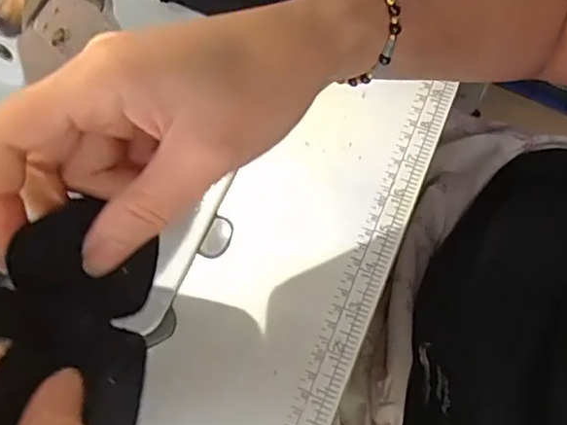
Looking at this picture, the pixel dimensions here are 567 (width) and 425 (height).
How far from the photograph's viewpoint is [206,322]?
0.363 meters

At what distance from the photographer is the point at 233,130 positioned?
0.194 metres

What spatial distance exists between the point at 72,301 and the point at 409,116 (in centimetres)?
24.7

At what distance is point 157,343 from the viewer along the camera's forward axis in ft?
1.196

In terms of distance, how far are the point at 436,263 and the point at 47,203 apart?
0.389 meters

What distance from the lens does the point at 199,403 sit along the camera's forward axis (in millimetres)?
352

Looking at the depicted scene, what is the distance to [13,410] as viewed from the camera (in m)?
0.197

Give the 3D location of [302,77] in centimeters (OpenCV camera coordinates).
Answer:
(0.8, -4.9, 20.6)

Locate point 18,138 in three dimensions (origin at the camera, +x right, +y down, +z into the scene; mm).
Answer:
(-79, -24, 190)

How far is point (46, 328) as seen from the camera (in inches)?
8.05

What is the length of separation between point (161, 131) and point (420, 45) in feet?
0.430

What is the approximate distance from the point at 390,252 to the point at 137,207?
20.0 cm

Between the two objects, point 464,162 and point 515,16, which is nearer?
point 515,16

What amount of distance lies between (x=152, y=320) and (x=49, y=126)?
0.659ft

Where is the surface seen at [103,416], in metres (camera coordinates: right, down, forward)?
(-0.059, 0.069, 0.217)

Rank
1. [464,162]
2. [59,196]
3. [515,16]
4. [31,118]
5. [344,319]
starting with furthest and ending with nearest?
[464,162], [344,319], [515,16], [59,196], [31,118]

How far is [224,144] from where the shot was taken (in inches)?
7.64

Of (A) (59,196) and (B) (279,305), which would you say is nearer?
(A) (59,196)

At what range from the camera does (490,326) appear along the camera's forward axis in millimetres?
383

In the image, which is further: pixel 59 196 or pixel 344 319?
pixel 344 319

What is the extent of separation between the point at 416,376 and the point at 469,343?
0.097 meters

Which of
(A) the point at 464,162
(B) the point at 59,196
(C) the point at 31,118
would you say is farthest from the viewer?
(A) the point at 464,162

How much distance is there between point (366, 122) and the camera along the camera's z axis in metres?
0.381
